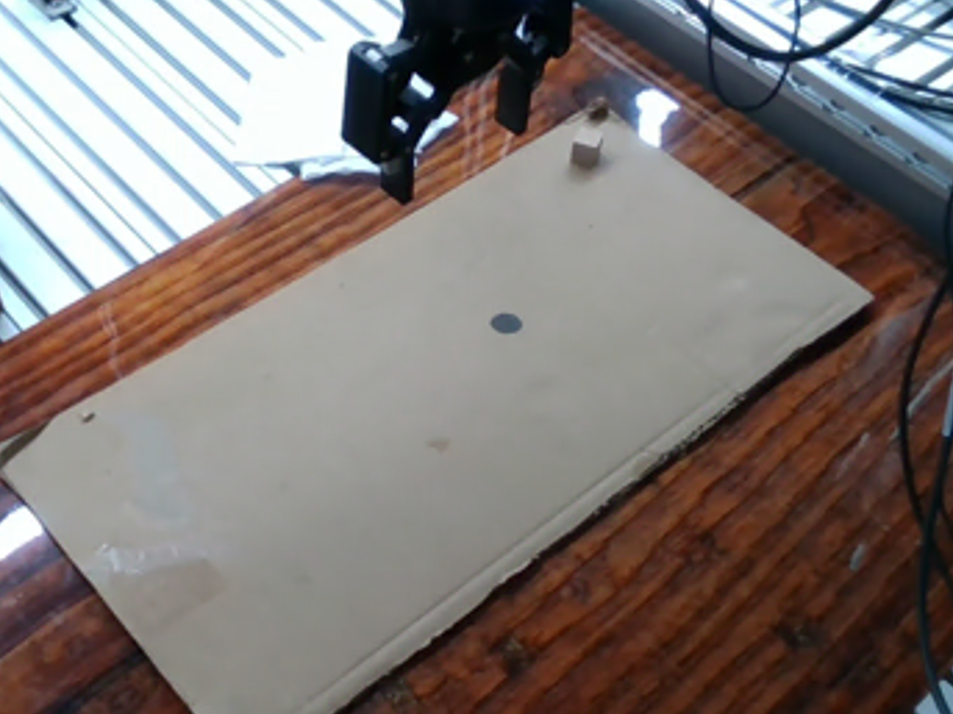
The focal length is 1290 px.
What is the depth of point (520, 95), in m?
0.741
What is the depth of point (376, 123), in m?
0.657
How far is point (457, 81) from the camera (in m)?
0.673
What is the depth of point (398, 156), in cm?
69.7
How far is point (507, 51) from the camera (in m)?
0.683
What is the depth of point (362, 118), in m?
0.679
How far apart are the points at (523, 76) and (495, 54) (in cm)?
4.4
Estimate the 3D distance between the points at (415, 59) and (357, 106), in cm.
3.8
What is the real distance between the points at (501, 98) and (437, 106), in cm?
9.3
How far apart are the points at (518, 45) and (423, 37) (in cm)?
6.8
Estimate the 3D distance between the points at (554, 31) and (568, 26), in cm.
0.9
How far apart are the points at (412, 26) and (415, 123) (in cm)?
5.3
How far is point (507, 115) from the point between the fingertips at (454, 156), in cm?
4.4
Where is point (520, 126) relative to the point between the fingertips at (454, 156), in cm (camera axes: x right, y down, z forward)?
3.9, -2.0, 1.0
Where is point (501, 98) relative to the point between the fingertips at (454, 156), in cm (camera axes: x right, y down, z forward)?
2.8, -3.6, 1.0
